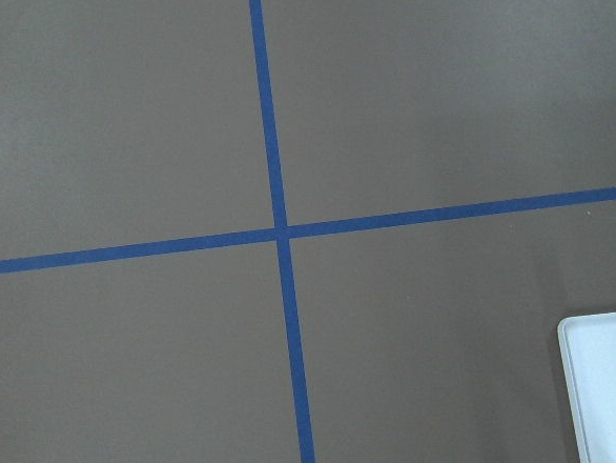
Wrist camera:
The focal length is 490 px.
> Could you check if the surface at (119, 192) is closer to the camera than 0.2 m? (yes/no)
no
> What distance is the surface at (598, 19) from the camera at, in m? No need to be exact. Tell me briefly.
0.42 m.
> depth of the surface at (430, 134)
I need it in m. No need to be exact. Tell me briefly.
0.40 m or so.
